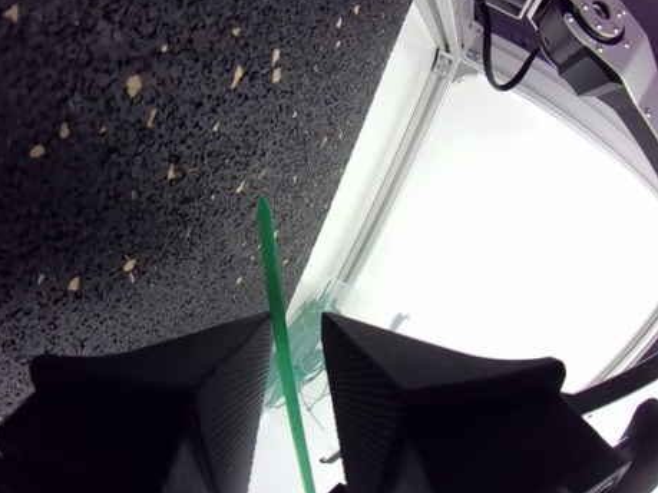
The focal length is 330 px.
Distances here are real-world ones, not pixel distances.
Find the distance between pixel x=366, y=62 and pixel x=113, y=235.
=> 6.8 inches
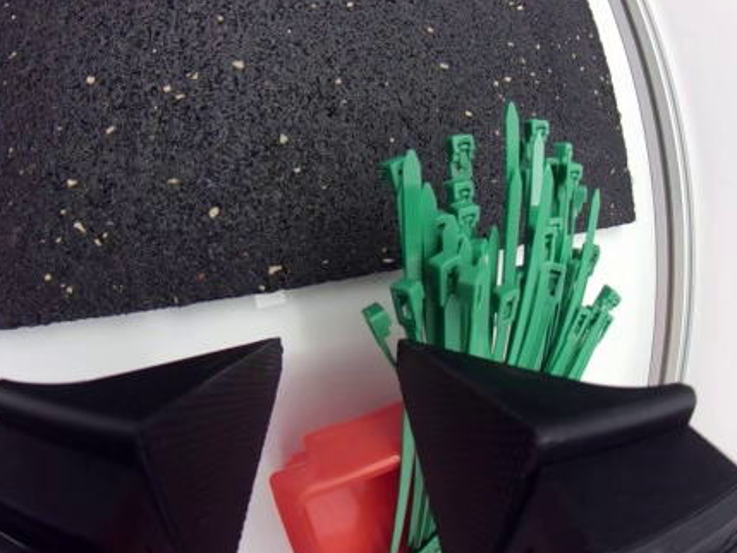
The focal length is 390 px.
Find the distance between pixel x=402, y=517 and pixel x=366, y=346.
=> 3.8 inches
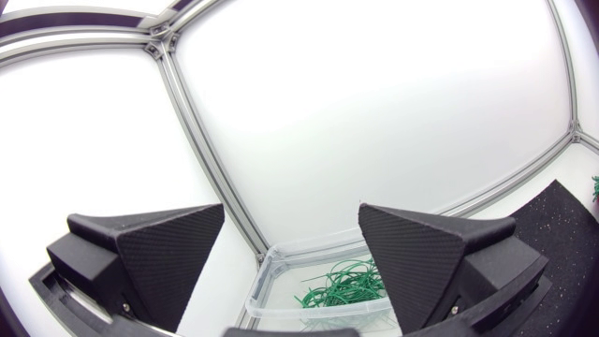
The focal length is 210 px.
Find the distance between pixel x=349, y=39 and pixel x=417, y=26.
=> 6.5 inches
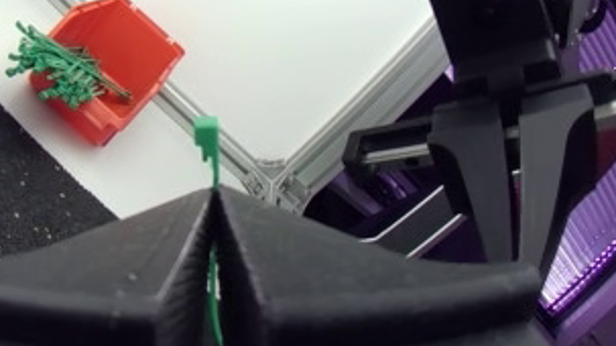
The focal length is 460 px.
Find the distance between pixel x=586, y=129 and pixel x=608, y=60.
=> 121.6 inches
